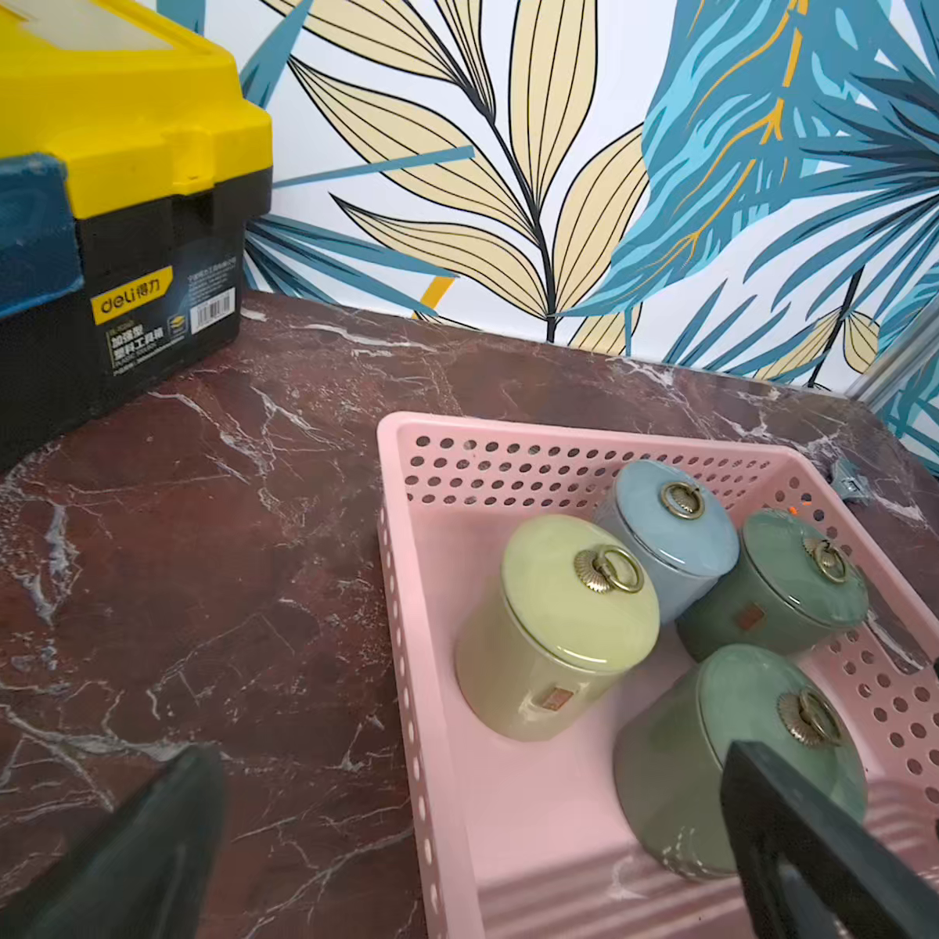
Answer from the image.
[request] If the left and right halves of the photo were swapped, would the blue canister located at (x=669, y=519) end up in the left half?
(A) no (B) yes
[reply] B
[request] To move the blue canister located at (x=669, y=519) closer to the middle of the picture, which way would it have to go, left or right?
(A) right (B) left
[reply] B
